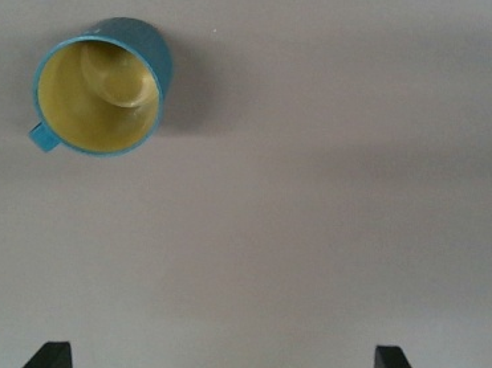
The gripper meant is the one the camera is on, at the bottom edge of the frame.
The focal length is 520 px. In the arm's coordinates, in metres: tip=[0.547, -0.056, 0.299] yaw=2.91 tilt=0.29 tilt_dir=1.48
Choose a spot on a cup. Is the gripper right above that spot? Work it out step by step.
Cup: at (101, 85)
Going straight down, the gripper lands at: (229, 103)
Gap right in the image ≈ -0.106 m
Gap up in the image ≈ 0.018 m
Image right, in the arm's axes = (cos(yaw), sin(yaw)) = (cos(2.91), sin(2.91)) = (-0.973, 0.230)
Image up, in the arm's axes = (-sin(yaw), cos(yaw)) = (-0.230, -0.973)
Move = gap right × image right + gap up × image up = -0.106 × (-0.973, 0.230) + 0.018 × (-0.230, -0.973) = (0.099, -0.042) m
New position = tip + move = (0.547, -0.056) + (0.099, -0.042) = (0.646, -0.098) m
Distance to move = √(0.099² + (-0.042)²) = 0.108 m
Lined up (within 0.02 m)? 0.108 ≥ 0.02, so no
